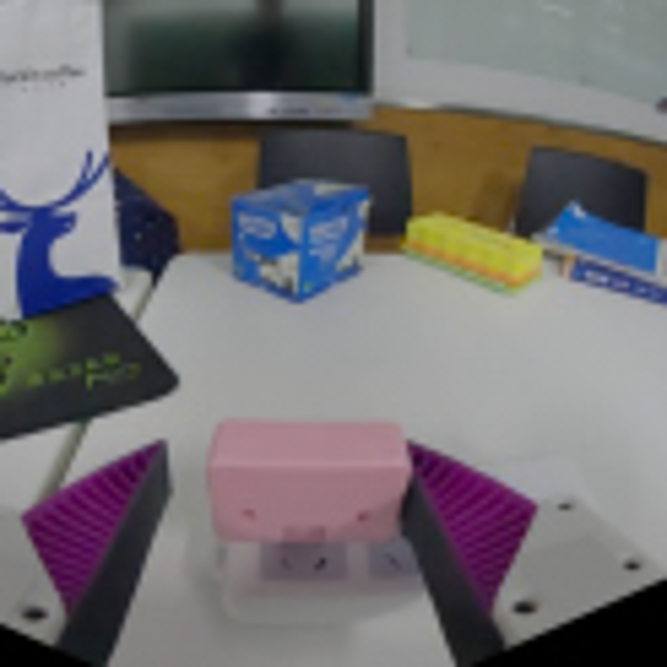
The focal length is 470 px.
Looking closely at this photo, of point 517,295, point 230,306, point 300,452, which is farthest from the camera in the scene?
point 517,295

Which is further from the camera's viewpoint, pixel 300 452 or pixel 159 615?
pixel 159 615

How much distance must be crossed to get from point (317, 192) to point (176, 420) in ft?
0.894

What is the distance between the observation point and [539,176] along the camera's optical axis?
1297 millimetres

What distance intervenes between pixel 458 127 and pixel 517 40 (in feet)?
1.322

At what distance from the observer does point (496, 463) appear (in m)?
0.227

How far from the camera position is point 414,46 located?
1302 mm

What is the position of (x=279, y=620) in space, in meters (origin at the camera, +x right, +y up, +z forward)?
(-0.018, -0.120, 0.168)

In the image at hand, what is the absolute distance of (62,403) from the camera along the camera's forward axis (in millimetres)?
279

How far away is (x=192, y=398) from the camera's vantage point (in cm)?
30.8

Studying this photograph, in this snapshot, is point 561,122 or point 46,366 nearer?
point 46,366

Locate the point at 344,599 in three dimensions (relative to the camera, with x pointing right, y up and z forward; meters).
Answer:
(0.007, -0.103, 0.162)

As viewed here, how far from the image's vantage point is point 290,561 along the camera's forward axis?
0.172 meters

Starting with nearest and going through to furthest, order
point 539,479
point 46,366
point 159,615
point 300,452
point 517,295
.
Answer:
point 300,452 < point 159,615 < point 539,479 < point 46,366 < point 517,295

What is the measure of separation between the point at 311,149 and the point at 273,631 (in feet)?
3.839

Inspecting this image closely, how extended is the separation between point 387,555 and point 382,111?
4.766 feet

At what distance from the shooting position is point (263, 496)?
0.493 ft

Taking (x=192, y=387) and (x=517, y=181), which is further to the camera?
(x=517, y=181)

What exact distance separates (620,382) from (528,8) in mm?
1529

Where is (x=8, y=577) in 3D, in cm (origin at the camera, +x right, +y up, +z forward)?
(-6.3, -5.4, 6.9)

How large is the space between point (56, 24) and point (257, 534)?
1.343ft

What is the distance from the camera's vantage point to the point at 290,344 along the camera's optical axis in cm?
37.9

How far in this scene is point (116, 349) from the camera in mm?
347
